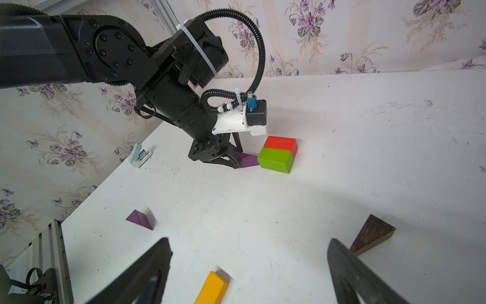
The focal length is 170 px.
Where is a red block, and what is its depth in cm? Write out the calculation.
Pixel: (286, 144)
Endpoints: (267, 138), (297, 149)
Size in pixels = √((297 − 267)² + (149 − 138)²) = 32 px
Physical size ≈ 6.2 cm
Depth = focal length × physical size ÷ size in pixels = 170 × 6.2 ÷ 32 = 32.9 cm
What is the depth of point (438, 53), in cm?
35.5
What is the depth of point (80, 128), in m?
0.562
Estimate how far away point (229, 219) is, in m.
0.310
